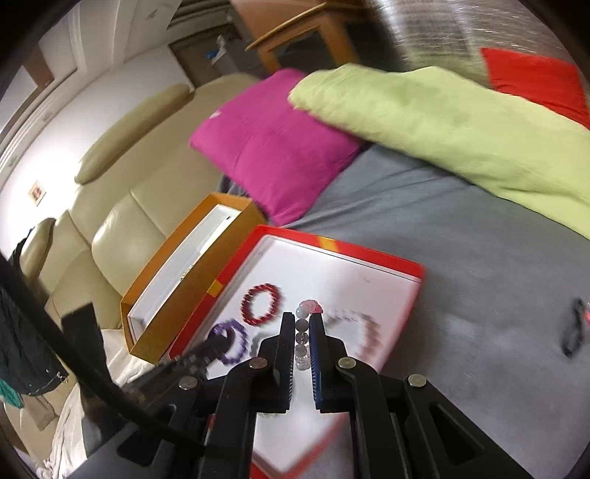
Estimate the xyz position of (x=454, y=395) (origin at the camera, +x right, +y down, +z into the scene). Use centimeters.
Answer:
(13.5, 11.9, 13.5)

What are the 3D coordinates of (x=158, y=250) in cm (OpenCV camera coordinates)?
(-32.3, -2.2, 45.0)

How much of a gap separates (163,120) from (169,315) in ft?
2.076

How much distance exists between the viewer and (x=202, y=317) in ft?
1.049

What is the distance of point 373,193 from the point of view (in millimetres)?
330

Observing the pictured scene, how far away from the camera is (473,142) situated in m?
0.202

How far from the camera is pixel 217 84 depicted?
25.20 inches

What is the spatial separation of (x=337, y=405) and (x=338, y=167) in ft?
1.333

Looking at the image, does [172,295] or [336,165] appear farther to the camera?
[336,165]

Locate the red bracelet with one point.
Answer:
[261,304]

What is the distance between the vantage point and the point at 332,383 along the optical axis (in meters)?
0.070

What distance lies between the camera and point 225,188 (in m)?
0.535

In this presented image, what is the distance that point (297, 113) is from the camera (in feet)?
1.222

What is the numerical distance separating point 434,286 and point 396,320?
0.193ft

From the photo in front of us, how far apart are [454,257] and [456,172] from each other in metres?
0.143

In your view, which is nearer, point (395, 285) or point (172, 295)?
point (395, 285)

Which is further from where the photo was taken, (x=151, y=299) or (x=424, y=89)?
(x=151, y=299)

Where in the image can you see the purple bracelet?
(232, 341)

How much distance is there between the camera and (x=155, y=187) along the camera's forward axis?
1.615ft
